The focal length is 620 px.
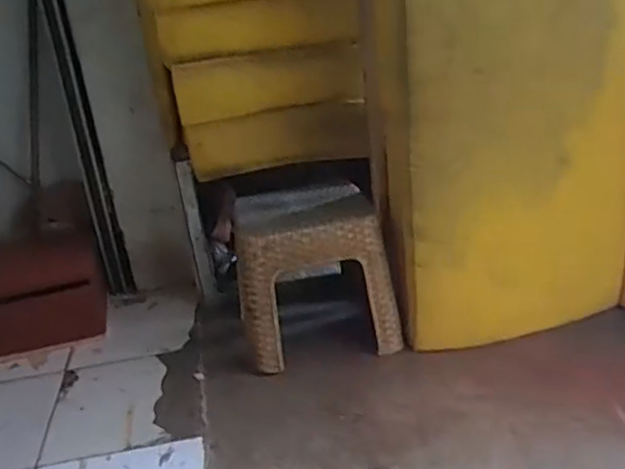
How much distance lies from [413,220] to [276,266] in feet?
0.884

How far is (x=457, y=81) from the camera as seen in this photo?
1.044 metres

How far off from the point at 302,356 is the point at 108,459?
459 millimetres

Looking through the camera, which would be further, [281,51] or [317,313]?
[317,313]

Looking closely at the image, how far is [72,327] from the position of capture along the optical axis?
143.8 centimetres

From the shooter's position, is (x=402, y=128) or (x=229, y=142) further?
(x=229, y=142)

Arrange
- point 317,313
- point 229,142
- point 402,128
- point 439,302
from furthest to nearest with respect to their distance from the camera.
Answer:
point 317,313
point 229,142
point 439,302
point 402,128

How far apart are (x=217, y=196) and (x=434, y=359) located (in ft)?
2.126

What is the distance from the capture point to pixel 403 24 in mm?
1010

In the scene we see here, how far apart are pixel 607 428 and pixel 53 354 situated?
1.094 metres

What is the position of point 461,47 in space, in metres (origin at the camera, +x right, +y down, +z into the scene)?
(0.241, -0.304, 1.023)

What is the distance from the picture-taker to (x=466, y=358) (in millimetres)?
1212

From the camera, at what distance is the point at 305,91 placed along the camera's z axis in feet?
4.418

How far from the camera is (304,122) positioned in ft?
4.525

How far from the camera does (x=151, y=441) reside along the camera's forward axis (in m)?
1.079

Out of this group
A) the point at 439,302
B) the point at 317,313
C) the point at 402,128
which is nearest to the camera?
the point at 402,128

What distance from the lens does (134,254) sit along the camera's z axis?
1.581 m

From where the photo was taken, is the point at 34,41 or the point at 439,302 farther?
the point at 34,41

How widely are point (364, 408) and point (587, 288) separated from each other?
0.507 m

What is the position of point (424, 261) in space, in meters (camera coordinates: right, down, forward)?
(0.209, 0.052, 1.184)

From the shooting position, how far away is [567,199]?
117.3 centimetres

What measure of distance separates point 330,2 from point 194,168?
17.74 inches

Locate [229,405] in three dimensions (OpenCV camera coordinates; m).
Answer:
(-0.158, 0.324, 1.173)
